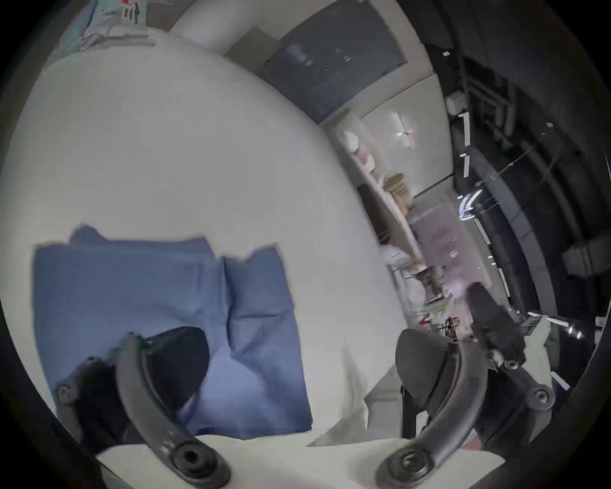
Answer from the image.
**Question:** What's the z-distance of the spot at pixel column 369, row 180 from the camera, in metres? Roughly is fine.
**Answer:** 2.0 m.

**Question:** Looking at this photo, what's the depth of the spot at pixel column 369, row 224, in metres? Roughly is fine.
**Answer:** 0.8 m.

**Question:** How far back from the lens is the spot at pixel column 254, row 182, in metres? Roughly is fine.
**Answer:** 0.3 m.

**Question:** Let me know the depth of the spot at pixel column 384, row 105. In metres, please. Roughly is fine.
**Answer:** 2.3 m.

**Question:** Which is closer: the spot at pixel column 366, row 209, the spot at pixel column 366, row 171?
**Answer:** The spot at pixel column 366, row 209.

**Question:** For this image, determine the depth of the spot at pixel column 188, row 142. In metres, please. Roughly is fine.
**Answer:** 0.2 m.

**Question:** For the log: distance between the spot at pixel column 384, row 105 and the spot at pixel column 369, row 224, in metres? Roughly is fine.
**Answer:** 2.9 m.

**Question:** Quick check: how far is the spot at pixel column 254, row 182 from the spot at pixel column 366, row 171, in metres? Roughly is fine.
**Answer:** 2.7 m.

